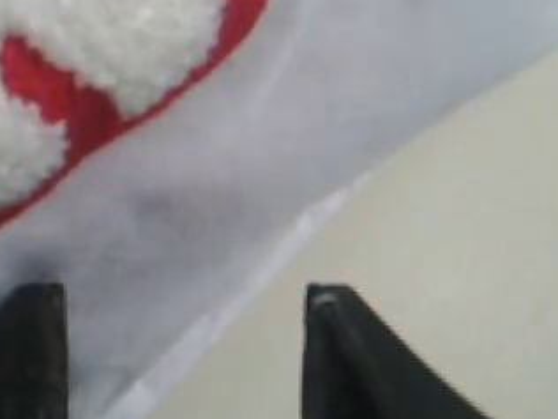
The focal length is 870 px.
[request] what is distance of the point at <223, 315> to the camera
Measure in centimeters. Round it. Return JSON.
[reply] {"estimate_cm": 19}
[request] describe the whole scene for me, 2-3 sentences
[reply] A piece of white or light grey cloth covers the upper left and middle of the view, its edge running diagonally across a plain cream surface. In the top left corner the cloth has a red patch with fluffy white textured shapes on it. Two dark gripper fingers poke in from the bottom, and the image is quite blurry.
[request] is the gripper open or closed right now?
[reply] Open, fingers apart
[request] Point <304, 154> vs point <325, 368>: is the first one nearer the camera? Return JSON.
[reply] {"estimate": false}
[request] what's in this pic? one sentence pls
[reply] A blurry close-up of white fabric with a fuzzy red and white design, lying on a pale cream surface with dark gripper fingers at the bottom edge.
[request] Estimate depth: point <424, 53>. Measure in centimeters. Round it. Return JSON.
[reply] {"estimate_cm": 16}
